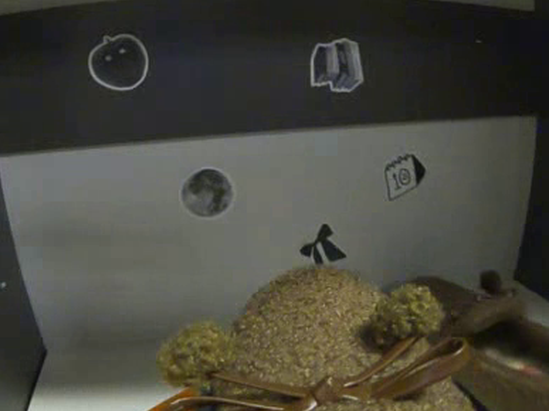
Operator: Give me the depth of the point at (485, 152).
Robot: 38.9 cm
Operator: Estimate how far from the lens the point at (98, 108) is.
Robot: 29.5 cm
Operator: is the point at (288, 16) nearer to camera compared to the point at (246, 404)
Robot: no
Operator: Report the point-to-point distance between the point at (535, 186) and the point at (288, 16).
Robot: 31.3 cm
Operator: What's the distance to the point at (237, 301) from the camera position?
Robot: 38.0 cm
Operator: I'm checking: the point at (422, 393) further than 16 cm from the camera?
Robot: no
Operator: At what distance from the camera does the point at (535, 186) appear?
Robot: 41.5 cm
